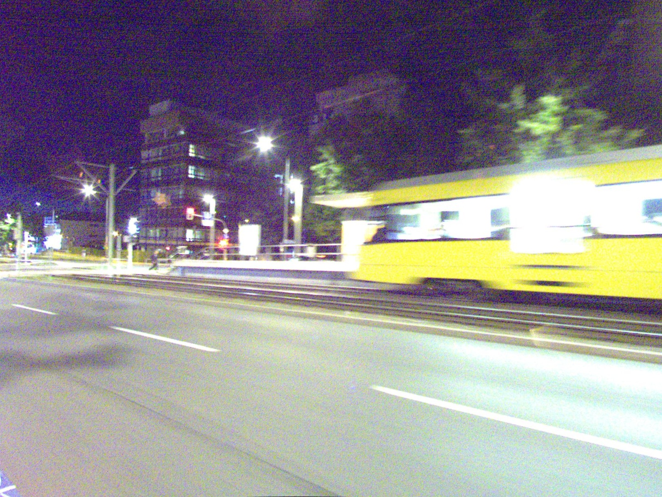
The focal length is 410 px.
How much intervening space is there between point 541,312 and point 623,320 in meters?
1.61

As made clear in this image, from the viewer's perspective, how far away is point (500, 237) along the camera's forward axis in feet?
37.2

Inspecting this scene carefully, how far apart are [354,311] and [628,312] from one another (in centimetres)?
626

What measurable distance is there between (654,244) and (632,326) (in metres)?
2.20

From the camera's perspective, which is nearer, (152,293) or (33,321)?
(33,321)

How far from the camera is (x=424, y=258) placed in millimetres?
12634

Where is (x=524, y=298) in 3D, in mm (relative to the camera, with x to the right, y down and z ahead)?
(5143, 1308, 11443)

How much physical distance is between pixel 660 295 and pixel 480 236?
400cm

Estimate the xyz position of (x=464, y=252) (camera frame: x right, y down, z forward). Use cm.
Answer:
(372, 12, 1188)

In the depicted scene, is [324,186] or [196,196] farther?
[196,196]

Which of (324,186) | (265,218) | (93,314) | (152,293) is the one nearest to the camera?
(93,314)

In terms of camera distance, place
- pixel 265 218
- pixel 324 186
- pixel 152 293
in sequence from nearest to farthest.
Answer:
pixel 152 293 → pixel 324 186 → pixel 265 218

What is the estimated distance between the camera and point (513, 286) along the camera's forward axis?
1137 centimetres

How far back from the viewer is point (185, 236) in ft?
242

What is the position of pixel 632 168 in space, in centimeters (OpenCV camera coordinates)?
(665, -171, 966)

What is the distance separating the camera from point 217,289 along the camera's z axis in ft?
54.9

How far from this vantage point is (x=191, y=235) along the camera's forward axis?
74518mm

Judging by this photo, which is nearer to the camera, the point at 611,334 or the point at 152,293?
the point at 611,334

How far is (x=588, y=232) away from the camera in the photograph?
10.2 meters

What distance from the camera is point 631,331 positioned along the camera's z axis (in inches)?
323

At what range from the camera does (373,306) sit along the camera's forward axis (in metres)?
12.0

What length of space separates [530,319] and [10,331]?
10.7 metres

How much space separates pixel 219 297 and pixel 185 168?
6598 centimetres
